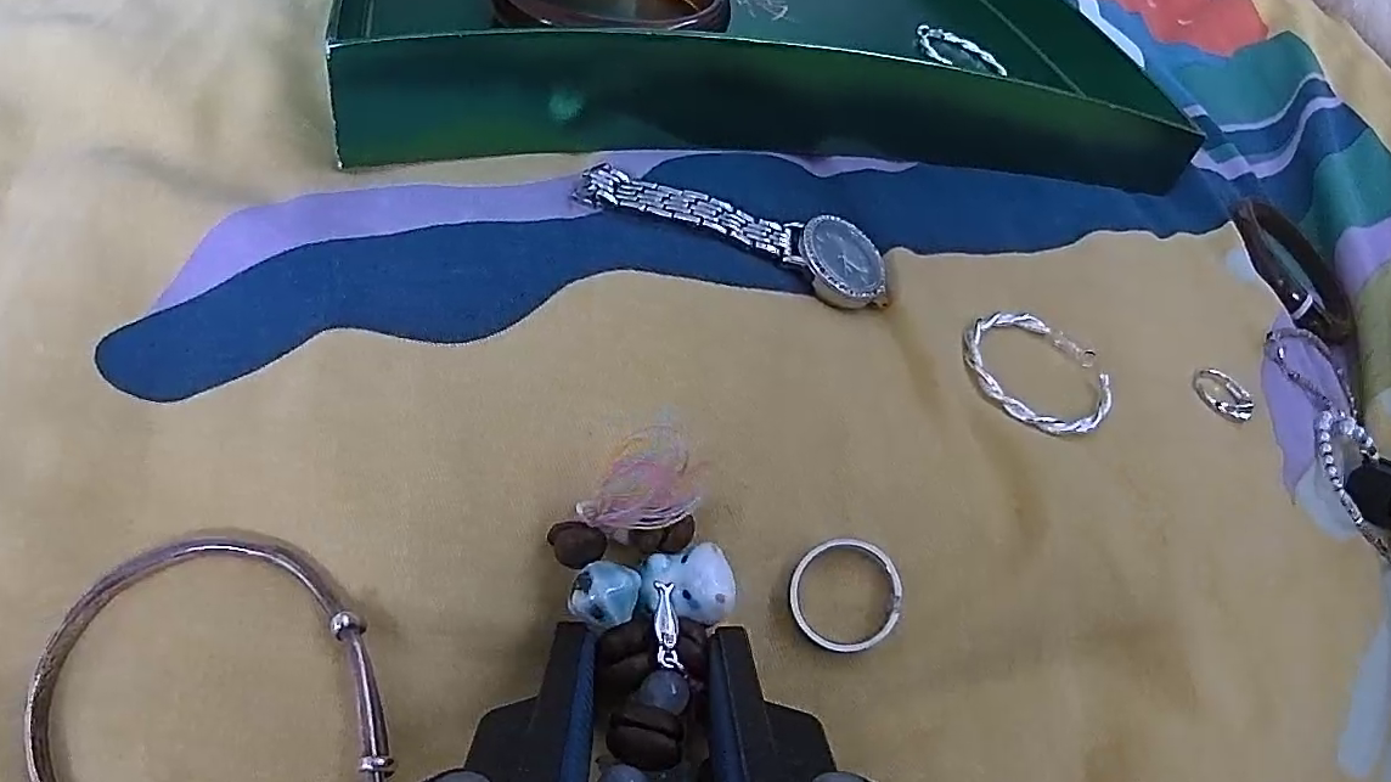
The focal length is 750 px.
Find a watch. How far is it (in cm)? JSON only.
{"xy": [845, 266], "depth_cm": 16.5}
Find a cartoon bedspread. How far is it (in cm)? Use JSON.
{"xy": [27, 282], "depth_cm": 13.1}
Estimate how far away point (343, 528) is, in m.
0.12
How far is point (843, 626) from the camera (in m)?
0.12
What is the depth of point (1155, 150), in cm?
21.3
